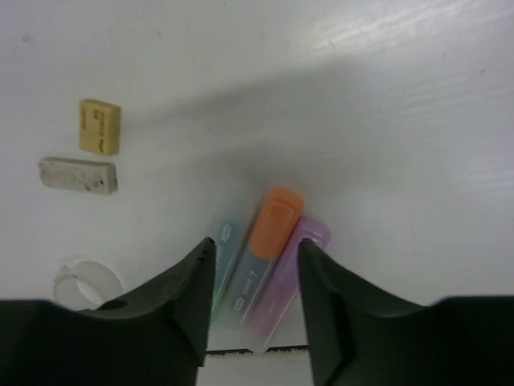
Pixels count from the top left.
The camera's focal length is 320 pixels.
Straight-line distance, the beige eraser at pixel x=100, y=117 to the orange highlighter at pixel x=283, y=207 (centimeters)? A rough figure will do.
12 centimeters
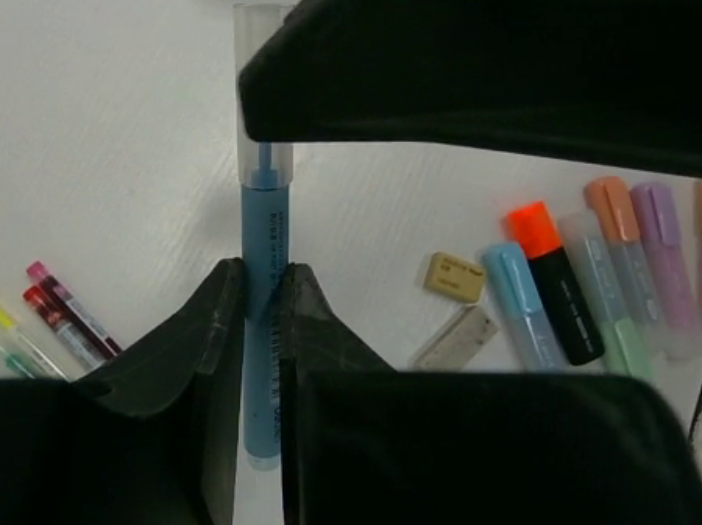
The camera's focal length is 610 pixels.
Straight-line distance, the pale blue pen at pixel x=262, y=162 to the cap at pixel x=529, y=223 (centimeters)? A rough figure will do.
30 centimeters
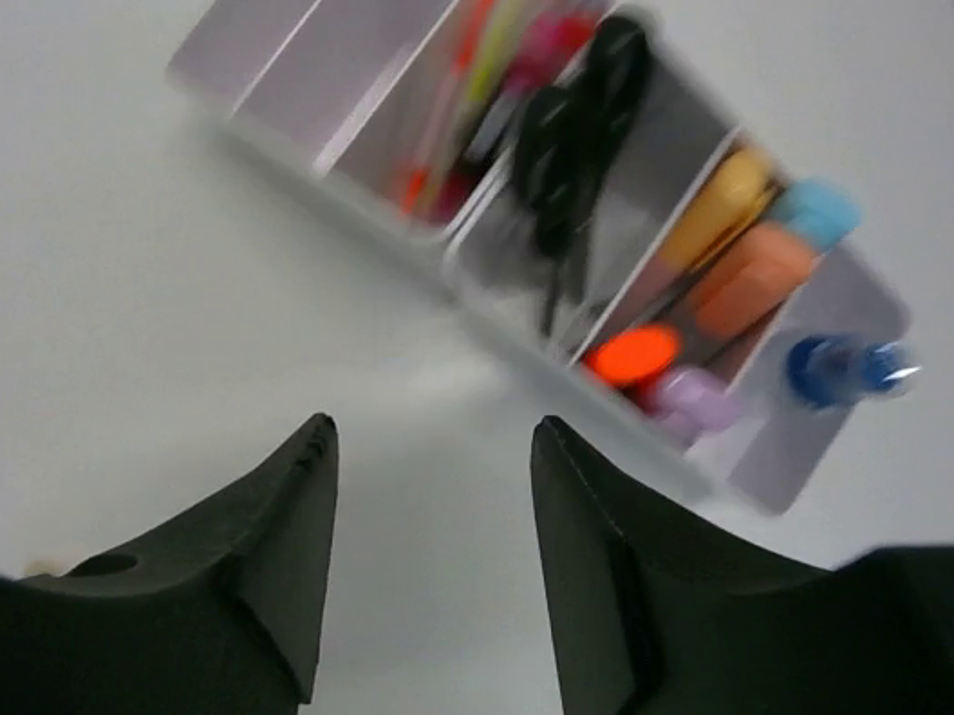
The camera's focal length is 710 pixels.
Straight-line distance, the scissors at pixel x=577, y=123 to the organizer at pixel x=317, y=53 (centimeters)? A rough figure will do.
11 centimeters
